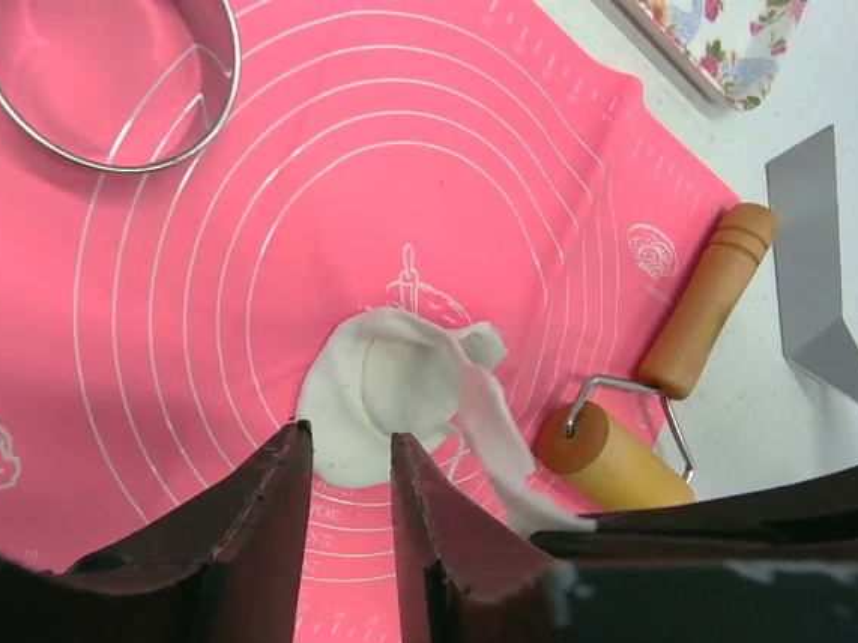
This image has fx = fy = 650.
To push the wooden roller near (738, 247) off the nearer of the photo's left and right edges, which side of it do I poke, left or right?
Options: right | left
left
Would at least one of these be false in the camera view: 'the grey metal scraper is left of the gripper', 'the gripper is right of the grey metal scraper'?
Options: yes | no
yes
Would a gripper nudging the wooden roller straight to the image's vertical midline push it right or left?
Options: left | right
left
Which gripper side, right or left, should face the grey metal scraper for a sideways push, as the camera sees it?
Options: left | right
right
